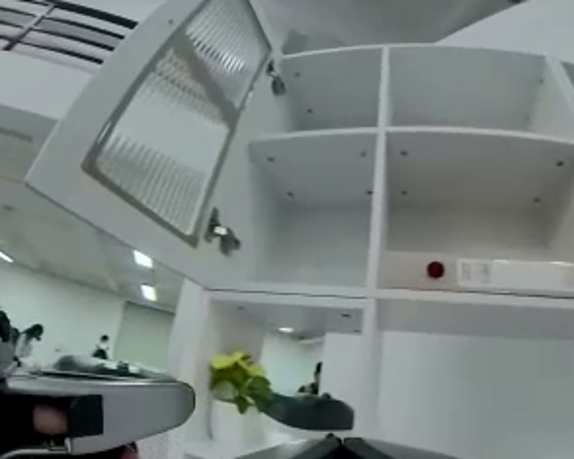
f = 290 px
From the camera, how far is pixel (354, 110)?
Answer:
85cm
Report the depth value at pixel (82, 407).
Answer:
10cm
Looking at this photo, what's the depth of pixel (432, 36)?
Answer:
360cm
